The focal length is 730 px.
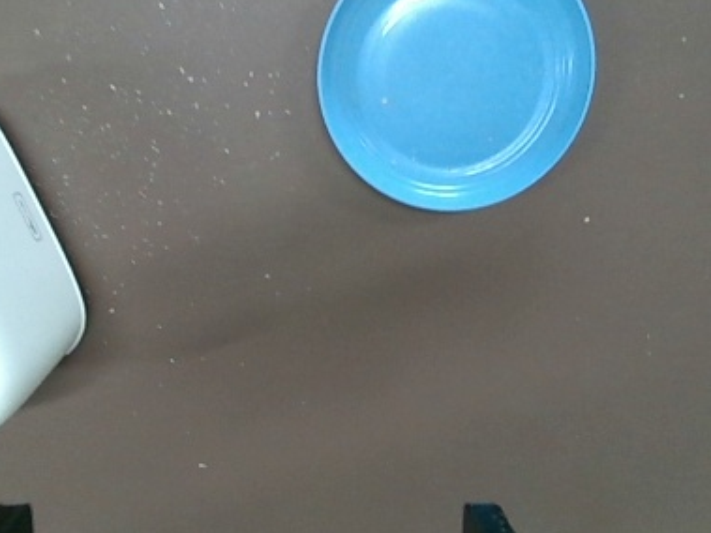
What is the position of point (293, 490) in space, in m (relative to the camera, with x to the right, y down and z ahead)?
(-0.055, 0.196, 0.638)

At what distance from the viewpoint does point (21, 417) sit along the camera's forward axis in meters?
0.602

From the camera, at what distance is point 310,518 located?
64.8cm

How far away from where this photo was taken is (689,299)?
0.609 meters

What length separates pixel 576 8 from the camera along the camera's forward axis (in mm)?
513

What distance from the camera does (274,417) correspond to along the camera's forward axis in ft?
2.025

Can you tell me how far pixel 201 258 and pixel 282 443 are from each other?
17.7cm

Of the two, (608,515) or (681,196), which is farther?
(608,515)

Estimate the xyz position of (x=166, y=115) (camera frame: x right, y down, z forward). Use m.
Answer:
(-0.144, -0.115, 0.539)

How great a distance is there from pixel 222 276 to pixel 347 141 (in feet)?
0.487

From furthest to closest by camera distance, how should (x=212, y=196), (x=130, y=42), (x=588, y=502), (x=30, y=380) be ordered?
(x=588, y=502)
(x=212, y=196)
(x=130, y=42)
(x=30, y=380)

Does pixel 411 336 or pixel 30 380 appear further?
pixel 411 336

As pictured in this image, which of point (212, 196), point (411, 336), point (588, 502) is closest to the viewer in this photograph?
point (212, 196)

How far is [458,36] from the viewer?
20.82 inches

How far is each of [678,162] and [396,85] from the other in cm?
22.7

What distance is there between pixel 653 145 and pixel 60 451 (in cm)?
54.6

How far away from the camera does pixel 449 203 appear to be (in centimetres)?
55.2

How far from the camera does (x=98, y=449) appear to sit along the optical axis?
61.6cm

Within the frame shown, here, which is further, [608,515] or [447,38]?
[608,515]

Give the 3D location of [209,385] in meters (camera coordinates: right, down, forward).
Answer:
(-0.123, 0.100, 0.605)

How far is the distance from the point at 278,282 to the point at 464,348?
162mm

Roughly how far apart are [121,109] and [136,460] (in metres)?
0.300

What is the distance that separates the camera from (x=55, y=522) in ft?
2.080
